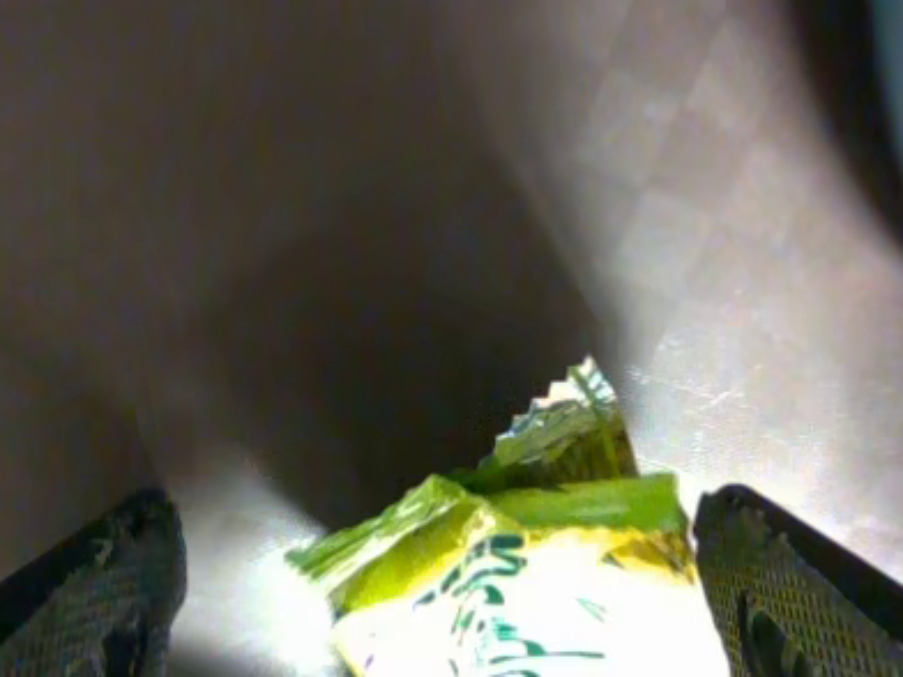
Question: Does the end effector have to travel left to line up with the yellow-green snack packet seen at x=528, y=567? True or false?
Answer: false

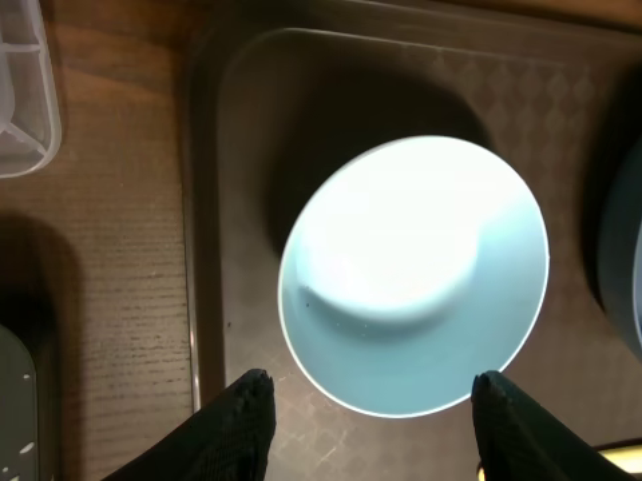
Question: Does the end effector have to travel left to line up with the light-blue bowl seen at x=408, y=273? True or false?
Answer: false

